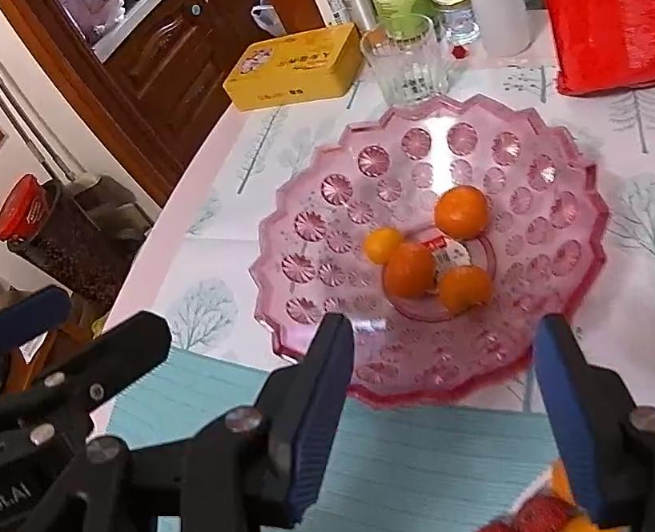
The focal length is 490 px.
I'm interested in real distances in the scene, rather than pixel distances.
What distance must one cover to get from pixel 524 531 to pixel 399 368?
0.14m

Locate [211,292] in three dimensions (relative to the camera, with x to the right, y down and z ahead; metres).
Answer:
(-0.123, 0.029, 0.509)

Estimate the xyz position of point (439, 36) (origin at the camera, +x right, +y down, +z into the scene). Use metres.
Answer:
(0.134, -0.292, 0.563)

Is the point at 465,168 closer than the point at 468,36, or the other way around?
the point at 465,168

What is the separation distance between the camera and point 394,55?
1.741 ft

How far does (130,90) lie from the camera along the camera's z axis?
1305 millimetres

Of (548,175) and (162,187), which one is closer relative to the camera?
(548,175)

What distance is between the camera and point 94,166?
1438 millimetres

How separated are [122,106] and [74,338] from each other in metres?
0.71

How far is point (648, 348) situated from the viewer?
293 millimetres

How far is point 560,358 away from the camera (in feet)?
0.31

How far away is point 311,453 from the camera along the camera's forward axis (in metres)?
0.09

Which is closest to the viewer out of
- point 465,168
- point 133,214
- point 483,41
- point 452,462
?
point 452,462

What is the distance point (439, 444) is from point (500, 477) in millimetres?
51

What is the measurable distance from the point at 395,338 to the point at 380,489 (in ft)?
0.39

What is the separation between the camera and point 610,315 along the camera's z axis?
1.046 feet

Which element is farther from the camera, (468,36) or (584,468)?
(468,36)

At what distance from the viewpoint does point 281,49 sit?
2.087 ft

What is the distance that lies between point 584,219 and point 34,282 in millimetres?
1633

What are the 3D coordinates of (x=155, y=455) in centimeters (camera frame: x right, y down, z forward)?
(-3.3, 3.5, 8.3)

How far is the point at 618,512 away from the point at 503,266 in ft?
1.09

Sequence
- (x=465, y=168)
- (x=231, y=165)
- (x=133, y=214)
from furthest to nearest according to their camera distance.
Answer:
(x=133, y=214) > (x=231, y=165) > (x=465, y=168)

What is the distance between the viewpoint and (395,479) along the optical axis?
0.33m
